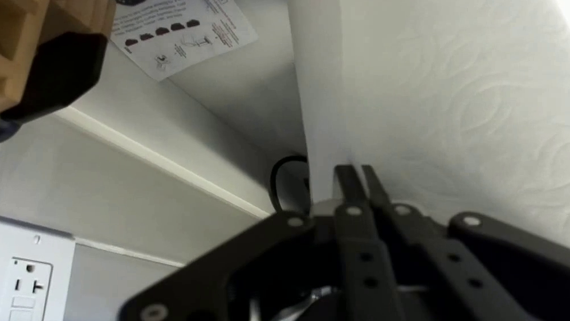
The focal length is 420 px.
> What depth would a depth sensor at the camera report for the spot at pixel (386,261), in millimeters?
97 mm
> What depth would a depth sensor at the camera report for the spot at pixel (411,220), in millimeters?
124 mm
> What depth would a depth sensor at the camera report for the spot at pixel (159,269), in millimeters?
418 mm
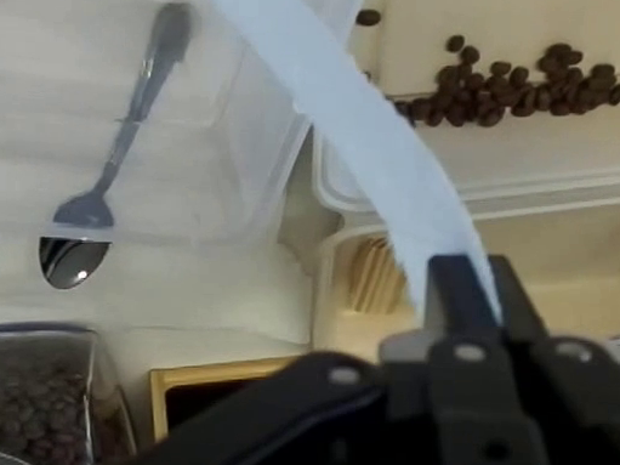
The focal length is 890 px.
> What depth would a depth sensor at the camera report for the spot at pixel (551,215), in millimeters?
498 mm
> What depth would a depth sensor at the camera report for the spot at pixel (294,347), in millimeters?
564 mm
> What depth would a depth sensor at the camera report for the spot at pixel (15,171), in millimeters?
418 mm
